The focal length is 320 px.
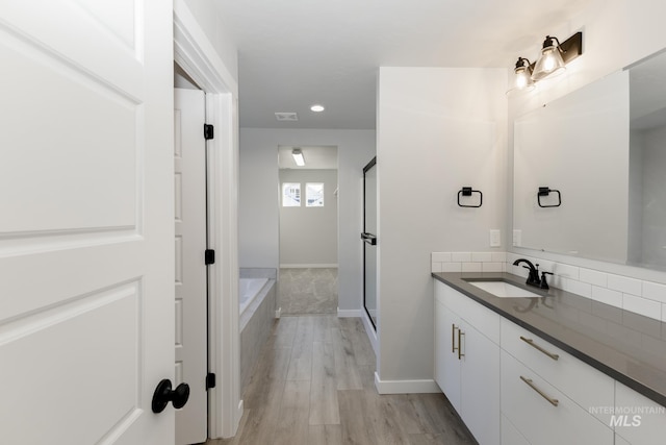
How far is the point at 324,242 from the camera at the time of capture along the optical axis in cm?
813

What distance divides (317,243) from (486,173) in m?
6.04

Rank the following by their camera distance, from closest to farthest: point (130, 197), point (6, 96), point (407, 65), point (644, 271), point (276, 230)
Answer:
point (6, 96) < point (130, 197) < point (644, 271) < point (407, 65) < point (276, 230)

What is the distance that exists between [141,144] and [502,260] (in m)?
2.42

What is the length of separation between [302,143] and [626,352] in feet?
11.9

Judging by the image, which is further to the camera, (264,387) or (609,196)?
(264,387)

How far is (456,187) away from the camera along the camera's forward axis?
236 centimetres

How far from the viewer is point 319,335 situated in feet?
11.6

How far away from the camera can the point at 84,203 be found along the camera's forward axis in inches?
22.8

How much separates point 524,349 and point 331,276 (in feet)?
18.6

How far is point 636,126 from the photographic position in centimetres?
139

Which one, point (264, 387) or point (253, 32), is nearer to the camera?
point (253, 32)

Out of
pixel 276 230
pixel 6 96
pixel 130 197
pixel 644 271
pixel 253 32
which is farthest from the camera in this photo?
pixel 276 230

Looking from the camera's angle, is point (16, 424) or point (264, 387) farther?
point (264, 387)

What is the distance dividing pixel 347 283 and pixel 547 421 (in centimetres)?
305

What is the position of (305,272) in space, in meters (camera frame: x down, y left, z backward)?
(1.18, 0.65, -7.45)

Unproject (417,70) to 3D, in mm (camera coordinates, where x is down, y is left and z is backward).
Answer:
(-1128, -630, -2346)

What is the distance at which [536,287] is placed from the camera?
1897 mm

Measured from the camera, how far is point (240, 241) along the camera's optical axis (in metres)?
4.05

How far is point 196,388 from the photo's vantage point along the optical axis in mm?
1808

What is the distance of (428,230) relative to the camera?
2.36 metres

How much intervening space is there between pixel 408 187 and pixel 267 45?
1.35 metres

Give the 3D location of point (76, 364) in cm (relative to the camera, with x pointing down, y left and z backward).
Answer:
(25, 45, -55)
